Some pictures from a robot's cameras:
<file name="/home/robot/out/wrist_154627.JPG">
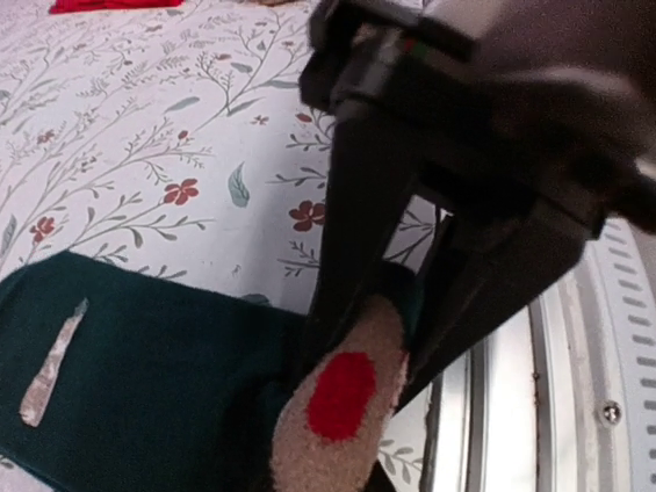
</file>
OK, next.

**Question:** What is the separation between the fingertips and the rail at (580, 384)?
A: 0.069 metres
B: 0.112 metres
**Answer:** B: 0.112 metres

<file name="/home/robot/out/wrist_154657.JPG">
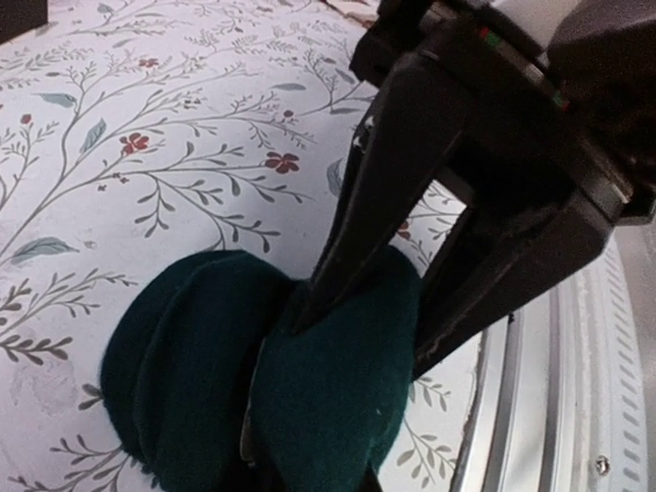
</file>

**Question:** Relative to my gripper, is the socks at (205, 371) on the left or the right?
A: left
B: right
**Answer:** A: left

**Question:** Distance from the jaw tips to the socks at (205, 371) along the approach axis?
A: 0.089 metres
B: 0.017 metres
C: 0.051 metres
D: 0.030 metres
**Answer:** B: 0.017 metres

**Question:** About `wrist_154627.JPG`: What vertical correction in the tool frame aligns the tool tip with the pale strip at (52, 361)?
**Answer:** 0.006 metres up

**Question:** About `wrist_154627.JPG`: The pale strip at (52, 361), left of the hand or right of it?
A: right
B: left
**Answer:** B: left

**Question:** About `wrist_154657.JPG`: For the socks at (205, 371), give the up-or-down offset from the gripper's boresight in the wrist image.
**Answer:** 0.020 metres up

